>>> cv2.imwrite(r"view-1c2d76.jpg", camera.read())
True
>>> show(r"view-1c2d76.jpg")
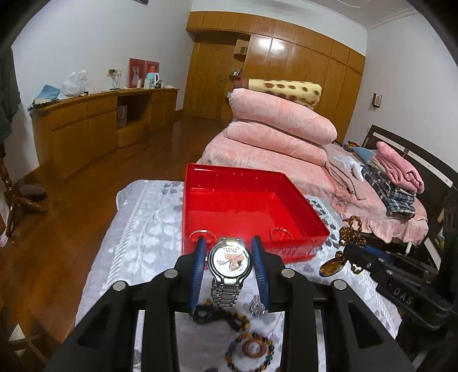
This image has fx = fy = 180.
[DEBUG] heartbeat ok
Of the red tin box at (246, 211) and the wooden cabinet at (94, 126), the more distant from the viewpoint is the wooden cabinet.
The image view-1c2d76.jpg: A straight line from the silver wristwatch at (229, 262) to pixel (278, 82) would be 1046 mm long.
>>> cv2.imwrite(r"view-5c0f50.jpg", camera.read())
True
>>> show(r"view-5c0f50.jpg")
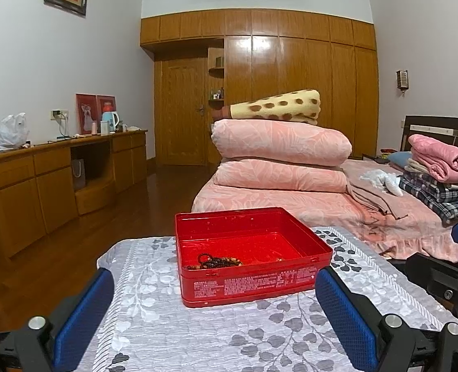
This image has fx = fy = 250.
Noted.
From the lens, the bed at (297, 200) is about 1025 mm away.
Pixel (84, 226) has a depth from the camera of 1645 mm.
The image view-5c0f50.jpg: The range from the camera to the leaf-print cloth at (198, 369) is 228 mm.
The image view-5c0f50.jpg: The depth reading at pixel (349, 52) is 2989 mm.
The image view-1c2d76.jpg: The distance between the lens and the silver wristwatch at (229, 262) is 102 mm.
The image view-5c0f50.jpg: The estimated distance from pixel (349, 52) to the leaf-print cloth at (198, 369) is 3949 mm.
